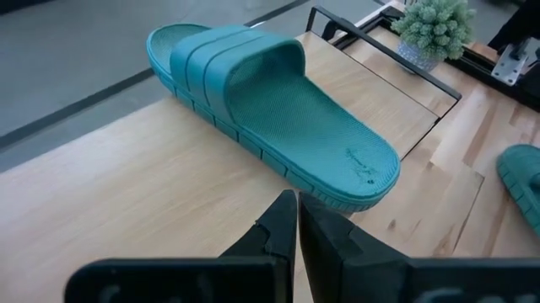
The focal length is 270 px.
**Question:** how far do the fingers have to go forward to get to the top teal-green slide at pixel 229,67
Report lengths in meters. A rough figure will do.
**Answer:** 0.12 meters

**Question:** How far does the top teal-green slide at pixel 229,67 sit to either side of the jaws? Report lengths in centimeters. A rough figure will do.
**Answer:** Left: 4 centimeters

